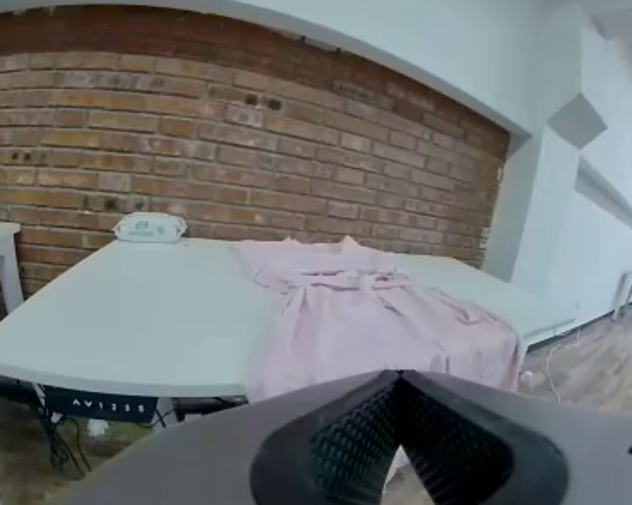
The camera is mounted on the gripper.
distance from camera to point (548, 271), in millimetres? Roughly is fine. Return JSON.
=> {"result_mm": 984}
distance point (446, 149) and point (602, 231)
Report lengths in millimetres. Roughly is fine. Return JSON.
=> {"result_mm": 2124}
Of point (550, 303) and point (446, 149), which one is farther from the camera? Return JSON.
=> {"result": "point (446, 149)"}
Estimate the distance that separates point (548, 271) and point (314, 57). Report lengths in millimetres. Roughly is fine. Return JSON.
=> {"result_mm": 1466}
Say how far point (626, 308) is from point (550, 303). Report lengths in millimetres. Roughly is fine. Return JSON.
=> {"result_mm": 4393}
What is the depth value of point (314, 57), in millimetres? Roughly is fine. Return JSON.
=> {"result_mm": 723}
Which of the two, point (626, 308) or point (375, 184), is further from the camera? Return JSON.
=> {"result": "point (626, 308)"}
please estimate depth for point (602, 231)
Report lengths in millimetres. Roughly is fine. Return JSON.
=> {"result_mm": 1402}
